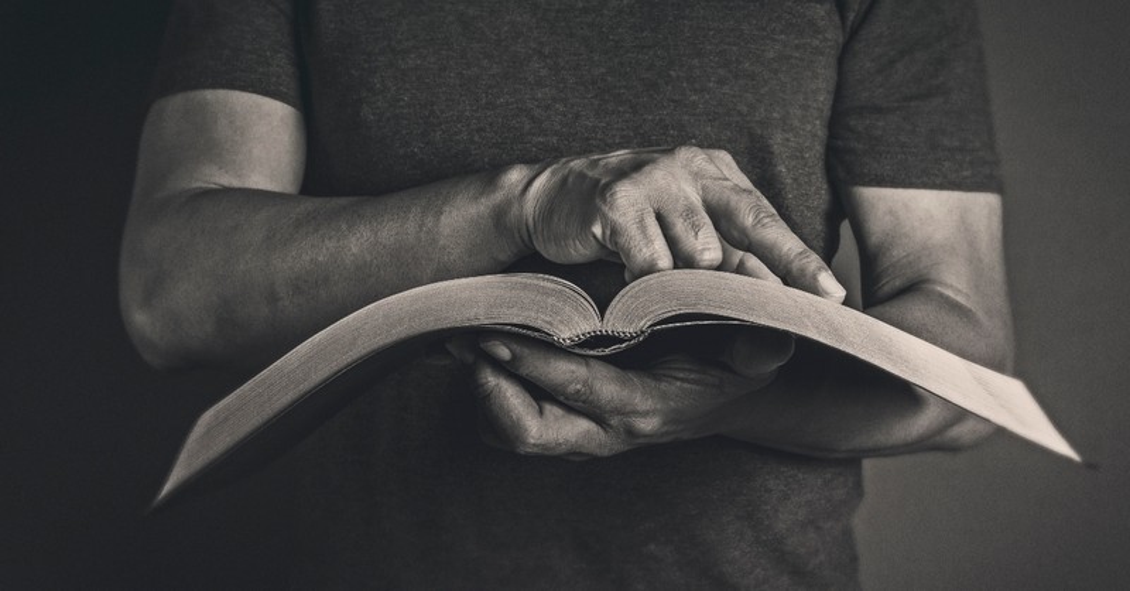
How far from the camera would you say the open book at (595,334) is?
Approximately 0.678 metres
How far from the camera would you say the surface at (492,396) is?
Approximately 0.790 metres
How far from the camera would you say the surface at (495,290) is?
Approximately 0.684 metres
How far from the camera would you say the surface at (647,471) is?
Approximately 0.988 metres
